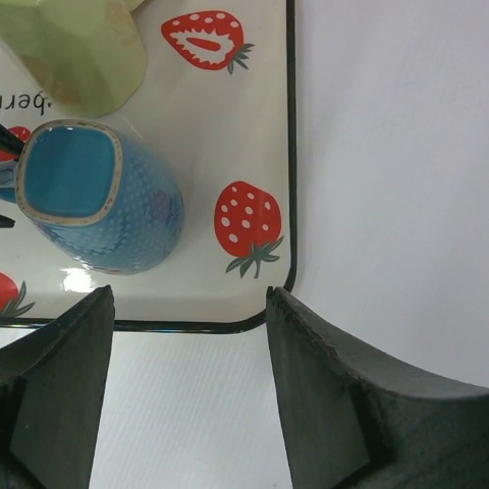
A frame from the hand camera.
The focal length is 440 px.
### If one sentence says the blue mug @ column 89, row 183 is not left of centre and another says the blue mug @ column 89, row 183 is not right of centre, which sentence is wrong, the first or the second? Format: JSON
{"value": "the first"}

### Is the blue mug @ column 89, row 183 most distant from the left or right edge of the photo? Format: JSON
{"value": "right"}

